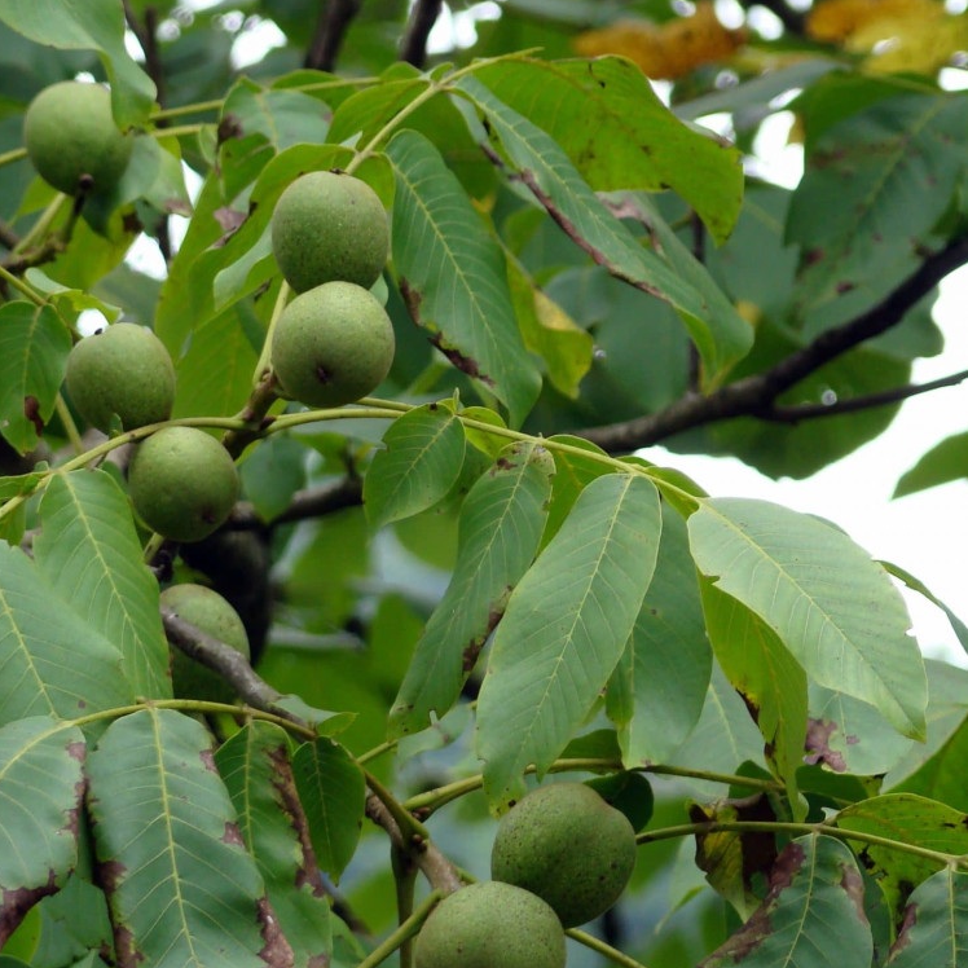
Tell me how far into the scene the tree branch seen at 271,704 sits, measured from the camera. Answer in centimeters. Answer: 74.5 centimeters
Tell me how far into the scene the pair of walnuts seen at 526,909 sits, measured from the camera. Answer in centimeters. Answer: 67.4 centimeters
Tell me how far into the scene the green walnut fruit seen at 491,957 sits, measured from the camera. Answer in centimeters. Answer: 66.0 centimeters
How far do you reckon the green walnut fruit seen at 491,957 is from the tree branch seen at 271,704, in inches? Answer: 5.0 inches
